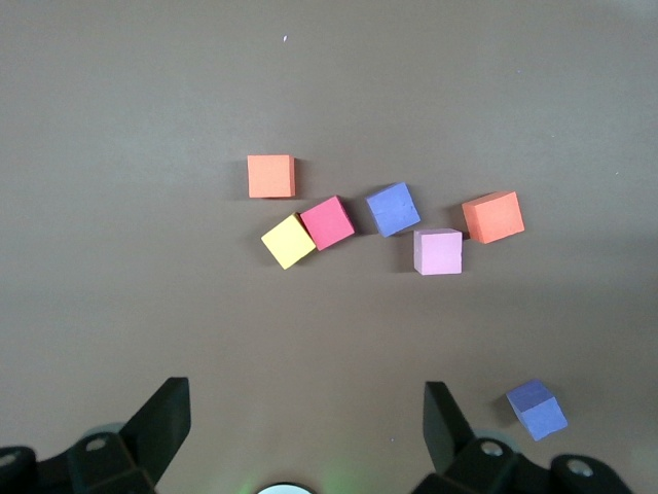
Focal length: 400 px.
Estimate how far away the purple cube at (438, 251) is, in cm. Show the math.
Physical size ≈ 6.6 cm
Opposite edges: (438, 230), (438, 274)
Size in pixels = 274 - 230 = 44 px
Depth = focal length · physical size / size in pixels = 400 · 6.6 / 44 = 60.0 cm
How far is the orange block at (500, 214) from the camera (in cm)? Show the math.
Physical size ≈ 7.7 cm
Opposite edges: (467, 224), (519, 210)
Size in pixels = √((519 - 467)² + (224 - 210)²) = 54 px
Depth = focal length · physical size / size in pixels = 400 · 7.7 / 54 = 57.0 cm
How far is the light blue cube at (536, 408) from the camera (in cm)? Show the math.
Physical size ≈ 6.5 cm
Opposite edges: (519, 418), (555, 399)
Size in pixels = √((555 - 519)² + (418 - 399)²) = 41 px
Depth = focal length · physical size / size in pixels = 400 · 6.5 / 41 = 63.4 cm
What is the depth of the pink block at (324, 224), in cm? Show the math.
Physical size ≈ 6.2 cm
Opposite edges: (308, 233), (346, 213)
Size in pixels = √((346 - 308)² + (233 - 213)²) = 43 px
Depth = focal length · physical size / size in pixels = 400 · 6.2 / 43 = 57.7 cm
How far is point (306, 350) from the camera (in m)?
0.68
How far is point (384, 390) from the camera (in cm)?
68.9
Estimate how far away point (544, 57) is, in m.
0.60
